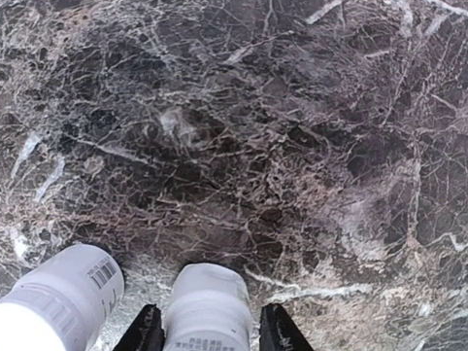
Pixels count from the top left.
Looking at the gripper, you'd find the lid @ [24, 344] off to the left in this shot.
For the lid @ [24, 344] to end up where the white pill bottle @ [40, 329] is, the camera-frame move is 6 mm to the right, 6 mm up and 0 mm forward.
